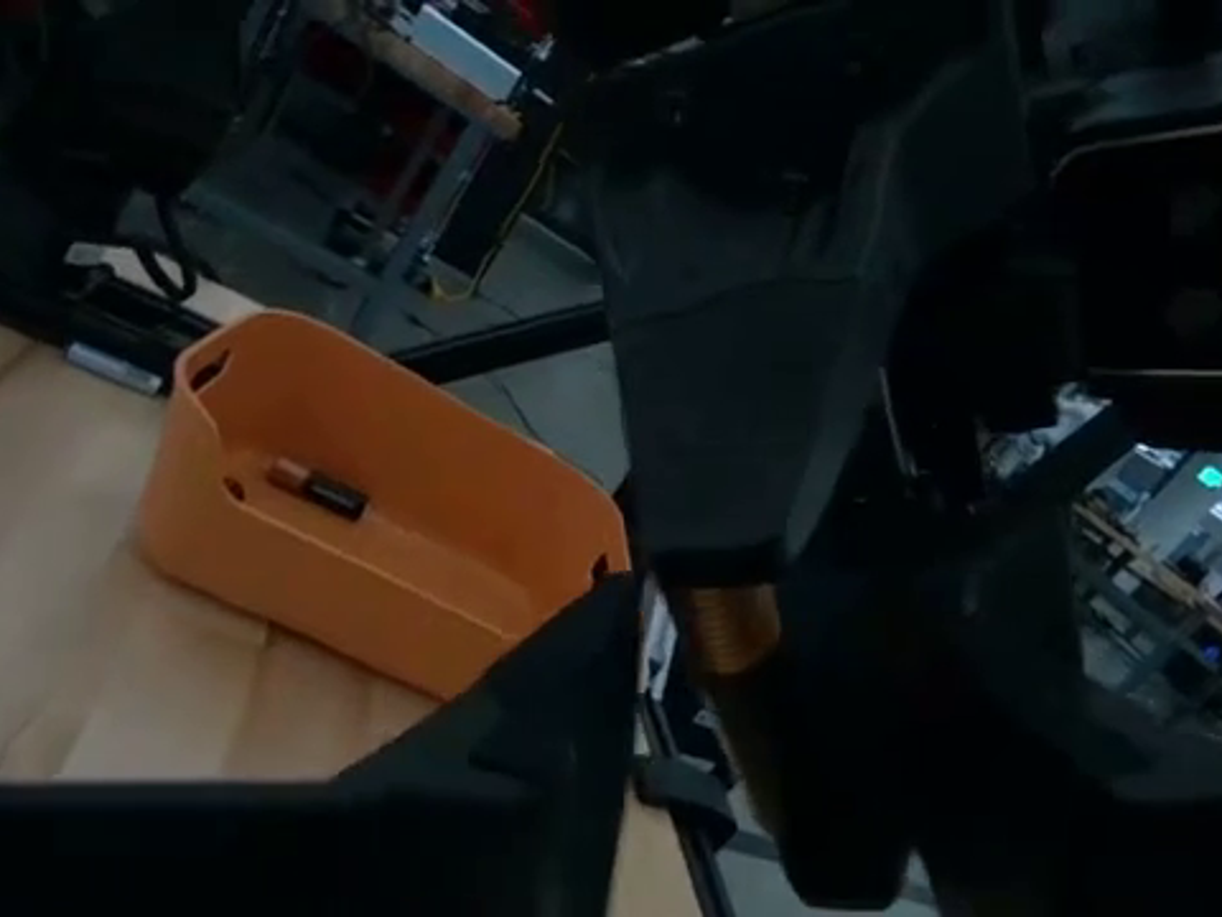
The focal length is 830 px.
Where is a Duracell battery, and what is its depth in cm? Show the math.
Pixel: (311, 485)
Endpoints: (272, 468), (362, 508)
Apparent span = √((362 - 272)² + (508 - 468)²) = 98 px
Physical span ≈ 4.9 cm
Depth = focal length × physical span / apparent span = 830 × 4.9 / 98 = 41.5 cm
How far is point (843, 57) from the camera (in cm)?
10.0
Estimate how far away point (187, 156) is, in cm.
40.1
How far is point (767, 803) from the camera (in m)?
0.088
